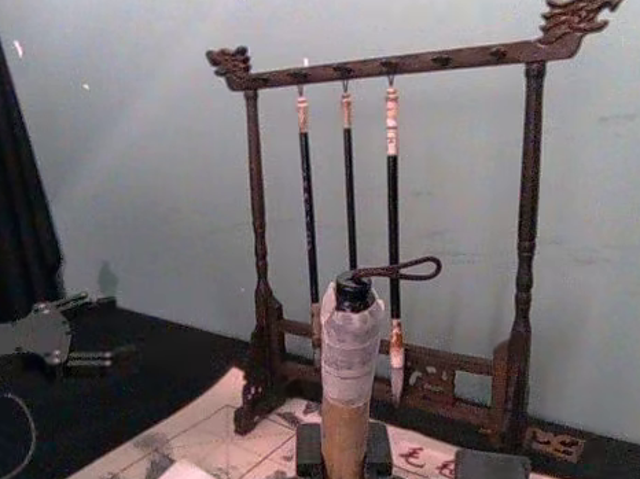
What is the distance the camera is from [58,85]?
899mm

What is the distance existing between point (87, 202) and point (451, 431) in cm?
72.4

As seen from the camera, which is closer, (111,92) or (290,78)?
(290,78)

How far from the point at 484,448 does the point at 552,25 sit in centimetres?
35.6

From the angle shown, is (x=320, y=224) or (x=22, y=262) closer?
(x=320, y=224)

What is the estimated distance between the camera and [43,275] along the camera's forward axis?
1017 millimetres

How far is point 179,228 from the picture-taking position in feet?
2.651

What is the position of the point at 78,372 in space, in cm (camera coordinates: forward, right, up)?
(46.7, -21.2, -11.7)

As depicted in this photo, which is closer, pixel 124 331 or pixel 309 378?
pixel 309 378

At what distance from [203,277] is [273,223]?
176 millimetres

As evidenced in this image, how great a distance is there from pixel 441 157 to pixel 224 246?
348mm

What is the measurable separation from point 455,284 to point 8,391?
563 millimetres

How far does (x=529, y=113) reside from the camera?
0.371 metres

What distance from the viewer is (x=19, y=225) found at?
98.7 centimetres

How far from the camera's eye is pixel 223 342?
770 millimetres

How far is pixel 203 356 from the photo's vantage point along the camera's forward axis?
72.8cm

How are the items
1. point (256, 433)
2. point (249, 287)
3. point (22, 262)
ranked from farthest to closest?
point (22, 262) > point (249, 287) > point (256, 433)

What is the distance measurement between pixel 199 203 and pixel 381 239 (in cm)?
29.5

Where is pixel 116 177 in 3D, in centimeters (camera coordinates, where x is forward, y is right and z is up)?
(86.9, -32.7, 9.9)

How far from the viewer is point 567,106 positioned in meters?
0.460

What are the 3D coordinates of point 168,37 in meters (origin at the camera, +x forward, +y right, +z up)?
(0.722, -0.200, 0.266)

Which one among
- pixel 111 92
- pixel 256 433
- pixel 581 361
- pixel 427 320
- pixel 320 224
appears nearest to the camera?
pixel 581 361

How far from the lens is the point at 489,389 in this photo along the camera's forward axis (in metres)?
0.565
